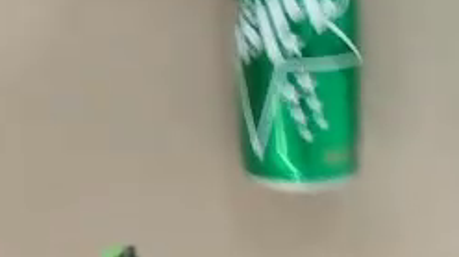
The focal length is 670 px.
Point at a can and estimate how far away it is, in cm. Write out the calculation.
Pixel: (295, 17)
Opposite edges: (235, 15), (359, 11)
Size in the image = √((359 - 235)² + (15 - 11)²) = 124 px
True size ≈ 4.9 cm
Distance = focal length × true size / size in the image = 670 × 4.9 / 124 = 26.5 cm
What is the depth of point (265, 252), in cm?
31.7
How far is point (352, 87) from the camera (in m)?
0.266
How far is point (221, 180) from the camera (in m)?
0.308
